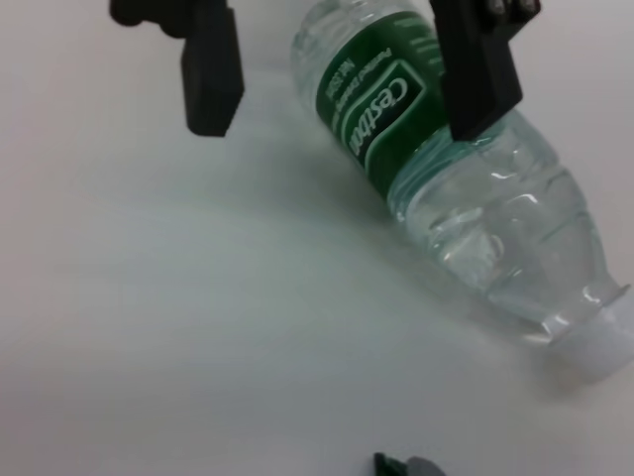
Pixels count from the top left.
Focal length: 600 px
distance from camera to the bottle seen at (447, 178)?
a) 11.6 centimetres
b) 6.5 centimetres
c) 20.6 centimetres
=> c
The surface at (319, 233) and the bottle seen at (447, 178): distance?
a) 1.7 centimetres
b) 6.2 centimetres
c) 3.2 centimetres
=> b
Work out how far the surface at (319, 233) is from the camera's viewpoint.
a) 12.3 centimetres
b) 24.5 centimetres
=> b
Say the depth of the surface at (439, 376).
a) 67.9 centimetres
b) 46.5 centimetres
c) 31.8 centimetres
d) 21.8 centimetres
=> d
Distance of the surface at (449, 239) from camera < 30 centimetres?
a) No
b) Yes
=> b
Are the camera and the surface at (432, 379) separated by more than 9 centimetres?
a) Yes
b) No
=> a
